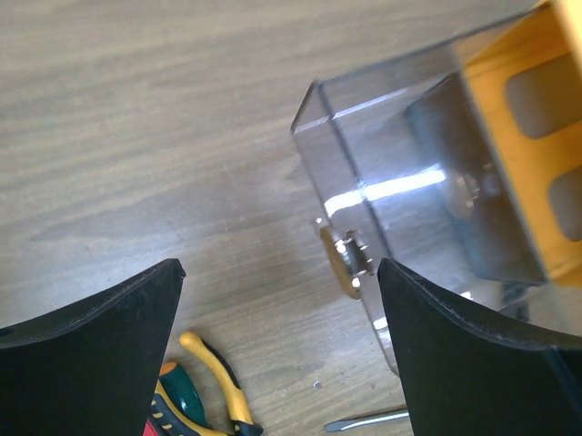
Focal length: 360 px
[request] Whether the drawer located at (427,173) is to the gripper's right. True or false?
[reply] True.
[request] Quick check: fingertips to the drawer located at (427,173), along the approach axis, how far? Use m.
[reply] 0.150
